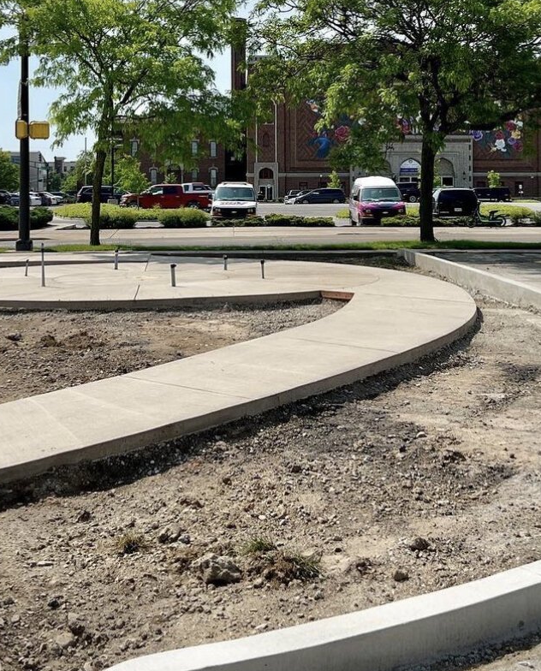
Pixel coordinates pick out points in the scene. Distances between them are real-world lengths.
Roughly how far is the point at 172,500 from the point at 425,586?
1.71m

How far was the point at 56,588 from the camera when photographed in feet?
14.7

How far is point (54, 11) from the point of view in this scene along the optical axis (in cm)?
2333

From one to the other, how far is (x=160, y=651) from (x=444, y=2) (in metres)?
20.4

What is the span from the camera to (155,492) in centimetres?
568

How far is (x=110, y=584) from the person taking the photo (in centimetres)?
448

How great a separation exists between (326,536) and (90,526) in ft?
4.08

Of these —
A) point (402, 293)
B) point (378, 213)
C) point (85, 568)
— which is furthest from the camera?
point (378, 213)

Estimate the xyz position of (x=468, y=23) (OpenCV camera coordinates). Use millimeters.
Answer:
(4555, -7133, 21232)

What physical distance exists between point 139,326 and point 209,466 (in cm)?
519

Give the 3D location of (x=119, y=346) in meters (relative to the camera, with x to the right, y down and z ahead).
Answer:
(-1.51, 0.09, 9.72)

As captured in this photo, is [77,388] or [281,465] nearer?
[281,465]

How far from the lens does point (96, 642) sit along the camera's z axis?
395cm

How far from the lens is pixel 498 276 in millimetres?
14968

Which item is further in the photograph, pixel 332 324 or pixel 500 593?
pixel 332 324

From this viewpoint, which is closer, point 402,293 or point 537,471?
point 537,471

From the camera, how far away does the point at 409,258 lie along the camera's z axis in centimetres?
1994

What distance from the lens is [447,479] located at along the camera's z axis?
5.78 meters

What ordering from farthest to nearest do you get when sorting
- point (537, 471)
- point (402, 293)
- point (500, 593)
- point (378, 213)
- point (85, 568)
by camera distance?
point (378, 213)
point (402, 293)
point (537, 471)
point (85, 568)
point (500, 593)

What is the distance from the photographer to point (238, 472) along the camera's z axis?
234 inches

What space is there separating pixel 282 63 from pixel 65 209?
109ft

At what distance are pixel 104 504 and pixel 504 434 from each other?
9.25ft

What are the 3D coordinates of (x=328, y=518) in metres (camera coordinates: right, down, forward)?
(0.31, 0.95, 5.24)
